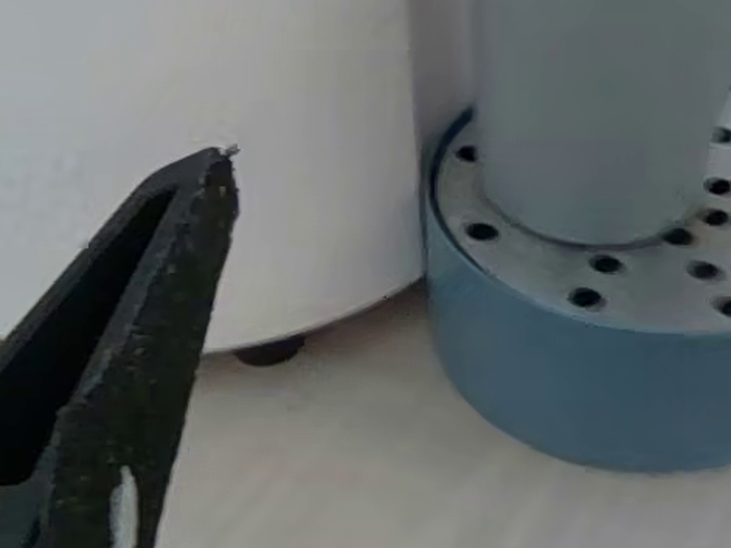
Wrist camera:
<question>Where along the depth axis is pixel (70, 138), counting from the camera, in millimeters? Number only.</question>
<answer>250</answer>
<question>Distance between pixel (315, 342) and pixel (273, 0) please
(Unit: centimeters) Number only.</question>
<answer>12.4</answer>
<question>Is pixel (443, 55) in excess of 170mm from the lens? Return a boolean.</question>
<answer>True</answer>
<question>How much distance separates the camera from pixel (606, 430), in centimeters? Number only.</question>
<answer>25.8</answer>
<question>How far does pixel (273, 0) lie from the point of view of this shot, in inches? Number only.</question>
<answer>8.9</answer>
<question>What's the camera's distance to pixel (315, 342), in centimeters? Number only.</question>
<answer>31.9</answer>
